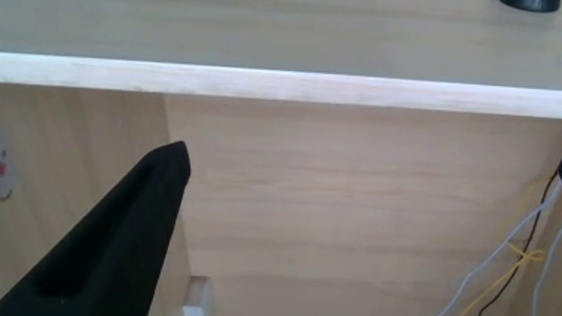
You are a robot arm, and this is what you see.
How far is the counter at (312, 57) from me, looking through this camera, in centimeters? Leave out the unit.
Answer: 29.6
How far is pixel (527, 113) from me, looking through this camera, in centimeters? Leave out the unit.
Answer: 27.2
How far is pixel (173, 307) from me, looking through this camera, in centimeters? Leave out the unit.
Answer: 98.3
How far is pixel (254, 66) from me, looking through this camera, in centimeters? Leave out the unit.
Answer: 28.2
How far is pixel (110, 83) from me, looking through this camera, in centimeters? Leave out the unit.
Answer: 29.2
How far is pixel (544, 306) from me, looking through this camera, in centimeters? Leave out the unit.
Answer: 90.9
